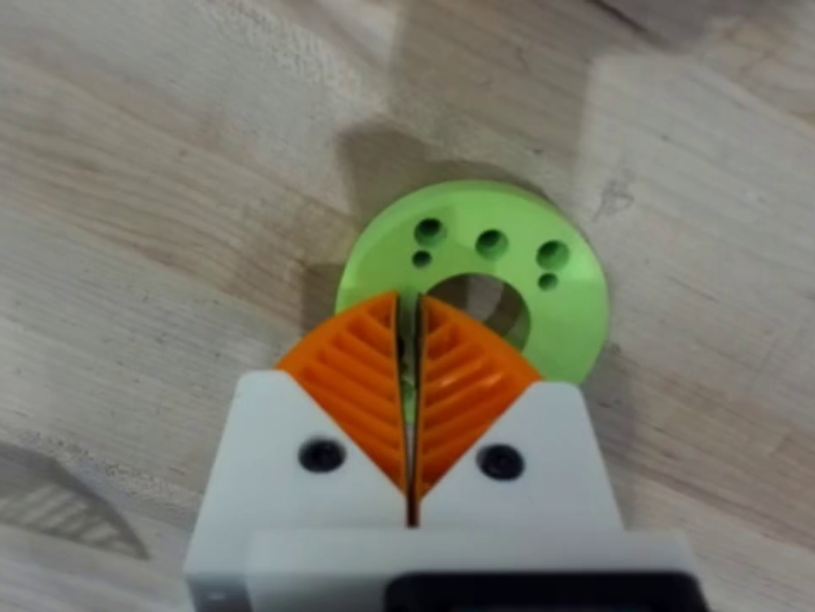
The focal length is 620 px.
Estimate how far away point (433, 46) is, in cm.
19.5
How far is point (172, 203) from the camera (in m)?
0.213
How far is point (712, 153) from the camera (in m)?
0.209
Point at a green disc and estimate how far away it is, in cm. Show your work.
Location: (527, 281)
Opposite edges: (366, 230), (608, 307)
Apparent size = sqrt((608 - 366)^2 + (307 - 230)^2) = 254 px
Real size ≈ 8.9 cm
Distance = focal length * real size / apparent size = 620 * 8.9 / 254 = 21.7 cm
